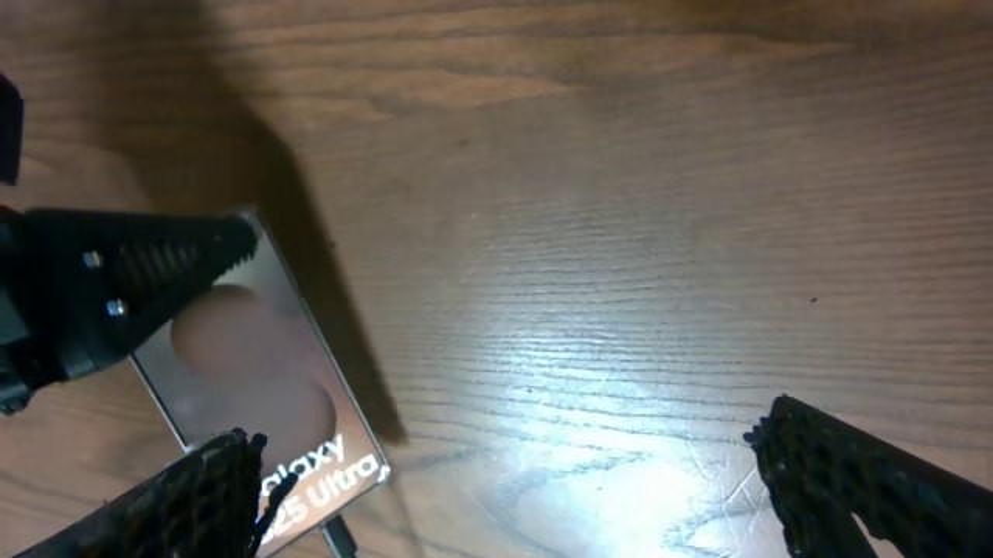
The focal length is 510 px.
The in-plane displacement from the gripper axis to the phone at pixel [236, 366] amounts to 126 mm to the left and 71 mm down.
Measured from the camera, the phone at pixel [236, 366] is 246 mm away.
